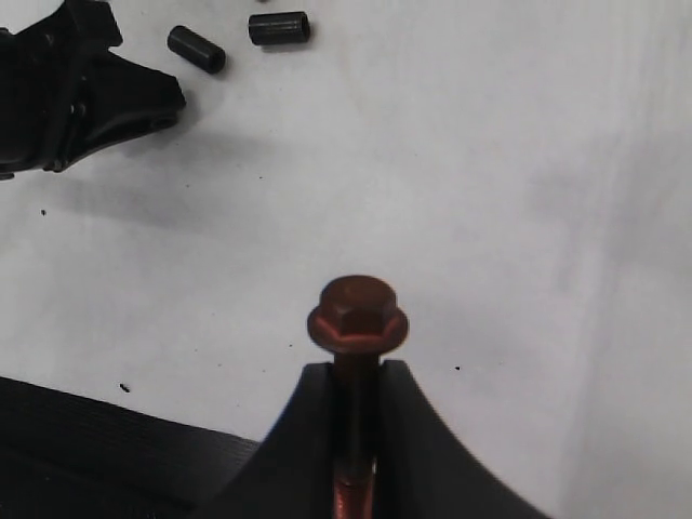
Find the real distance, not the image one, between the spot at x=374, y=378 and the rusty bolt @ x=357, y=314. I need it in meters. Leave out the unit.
0.016
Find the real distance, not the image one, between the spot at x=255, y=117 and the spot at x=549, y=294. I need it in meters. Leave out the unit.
0.205
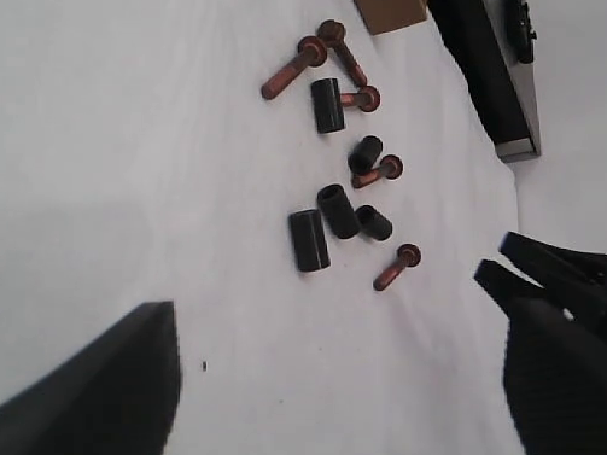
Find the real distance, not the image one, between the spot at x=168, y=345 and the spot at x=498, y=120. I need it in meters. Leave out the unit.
0.893
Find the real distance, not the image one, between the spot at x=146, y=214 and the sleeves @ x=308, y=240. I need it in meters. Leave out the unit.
0.117
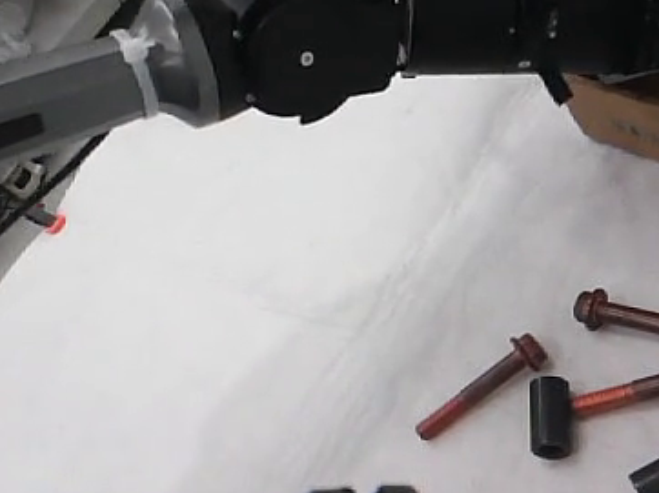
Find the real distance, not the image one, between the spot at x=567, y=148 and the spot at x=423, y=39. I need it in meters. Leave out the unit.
0.152
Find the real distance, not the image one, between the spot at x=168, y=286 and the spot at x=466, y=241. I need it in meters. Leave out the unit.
0.230
